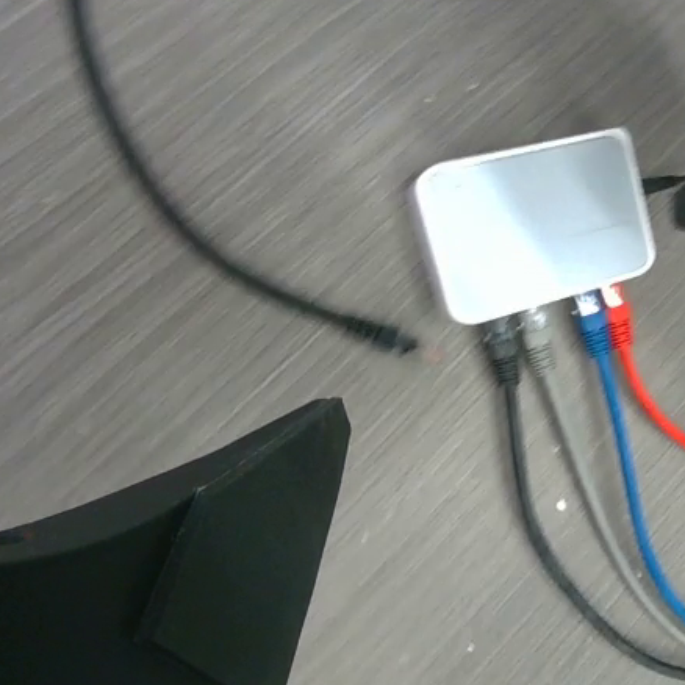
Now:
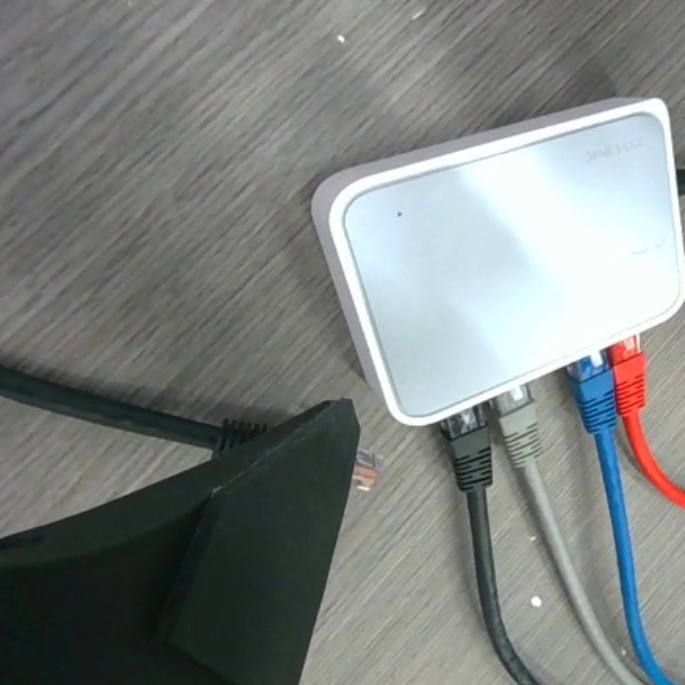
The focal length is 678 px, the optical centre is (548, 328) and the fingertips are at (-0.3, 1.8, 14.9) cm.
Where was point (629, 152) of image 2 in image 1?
[604, 160]
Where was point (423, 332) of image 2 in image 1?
[469, 262]
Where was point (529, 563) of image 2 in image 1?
[553, 470]
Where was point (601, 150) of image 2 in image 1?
[585, 158]
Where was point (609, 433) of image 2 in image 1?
[606, 360]
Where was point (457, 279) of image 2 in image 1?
[491, 231]
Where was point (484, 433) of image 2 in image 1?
[513, 345]
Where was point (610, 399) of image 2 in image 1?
[604, 333]
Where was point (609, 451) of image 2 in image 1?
[608, 376]
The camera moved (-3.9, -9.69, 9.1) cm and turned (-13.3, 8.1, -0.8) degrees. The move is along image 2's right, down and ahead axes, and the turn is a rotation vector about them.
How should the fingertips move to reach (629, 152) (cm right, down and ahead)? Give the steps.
Same point in image 1: (604, 160)
Lens distortion: small
With the camera's turn undone = (604, 160) rotated by (13.3, -8.1, 0.8) degrees = (512, -20)
Shift in y = -20 - 152 = -172 px
Pixels from centre = -20 - 328 = -348 px
Depth = (focal length · move down - pixels from centre · move ahead) / shift = (678 · (-9.69) - (-348) · 9.1) / (-172) = (-6569.82 - (-3166.8)) / (-172) = -3403.02 / (-172) = 19.8 cm
Right of the camera = (x - centre x) · depth / focal length = (629 - 548) · 19.8 / 678 = 2.4 cm
Down from the camera = (y - centre y) · depth / focal length = (152 - 328) · 19.8 / 678 = -5.1 cm
Offset = (right, down, depth) - fingertips = (2.4, -5.1, 19.8) - (-0.3, 1.8, 14.9) = (2.7, -6.9, 4.9) cm
Between the fingers? no
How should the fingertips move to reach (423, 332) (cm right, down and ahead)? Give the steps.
Same point in image 1: (469, 262)
Lens distortion: small
With the camera's turn undone = (469, 262) rotated by (13.3, -8.1, 0.8) degrees = (364, 90)
Shift in y = 90 - 332 = -242 px
Pixels from centre = 90 - 328 = -238 px
Depth = (focal length · move down - pixels from centre · move ahead) / shift = (678 · (-9.69) - (-238) · 9.1) / (-242) = (-6569.82 - (-2165.8)) / (-242) = -4404.02 / (-242) = 18.2 cm
Right of the camera = (x - centre x) · depth / focal length = (423 - 548) · 18.2 / 678 = -3.4 cm
Down from the camera = (y - centre y) · depth / focal length = (332 - 328) · 18.2 / 678 = 0.1 cm
Offset = (right, down, depth) - fingertips = (-3.4, 0.1, 18.2) - (-0.3, 1.8, 14.9) = (-3.1, -1.7, 3.3) cm
Between the fingers? no
